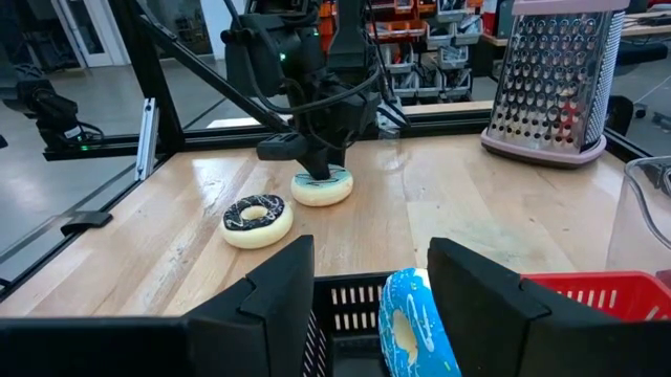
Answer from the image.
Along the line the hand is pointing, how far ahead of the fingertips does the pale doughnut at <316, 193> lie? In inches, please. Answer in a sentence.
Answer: In the gripper's forward direction, the gap from the tips to the pale doughnut at <316, 193> measures 12.0 in.
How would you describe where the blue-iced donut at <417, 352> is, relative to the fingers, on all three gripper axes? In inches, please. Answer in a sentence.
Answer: Measured from the fingertips in the gripper frame, the blue-iced donut at <417, 352> lies 1.4 in to the right, 4.0 in down and 2.1 in forward.
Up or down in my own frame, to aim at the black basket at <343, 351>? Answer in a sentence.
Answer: For the fingers to point right at the black basket at <343, 351>, the wrist-cam view says move down.
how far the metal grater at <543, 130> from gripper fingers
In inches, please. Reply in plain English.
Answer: Straight-line range from the fingertips to the metal grater: 17.5 in.
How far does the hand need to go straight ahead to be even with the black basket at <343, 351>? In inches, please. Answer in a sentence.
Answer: Only counting the approach direction, the black basket at <343, 351> is forward of the fingertip plane by 4.0 in.
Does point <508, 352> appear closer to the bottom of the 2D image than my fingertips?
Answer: Yes.
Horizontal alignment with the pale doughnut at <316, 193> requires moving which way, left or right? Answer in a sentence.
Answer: To center on the pale doughnut at <316, 193>, the arm must translate left.
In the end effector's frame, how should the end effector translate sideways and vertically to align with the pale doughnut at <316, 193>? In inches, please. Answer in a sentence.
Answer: To line the gripper up with the pale doughnut at <316, 193> in its own frame, it should move 1.5 in to the left and 3.9 in down.
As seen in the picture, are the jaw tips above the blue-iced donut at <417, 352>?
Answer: Yes.
